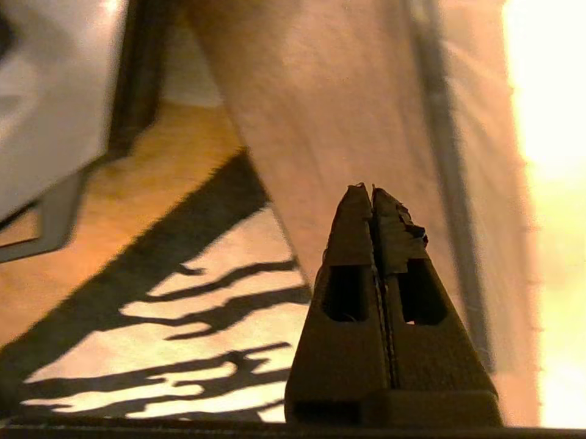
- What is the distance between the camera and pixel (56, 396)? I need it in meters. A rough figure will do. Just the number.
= 0.93
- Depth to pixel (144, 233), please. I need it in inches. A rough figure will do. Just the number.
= 26
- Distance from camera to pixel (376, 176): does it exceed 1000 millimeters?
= no
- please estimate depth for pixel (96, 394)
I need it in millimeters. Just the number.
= 903
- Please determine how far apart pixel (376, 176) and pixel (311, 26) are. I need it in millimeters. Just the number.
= 214
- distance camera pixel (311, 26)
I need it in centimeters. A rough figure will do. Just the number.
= 48
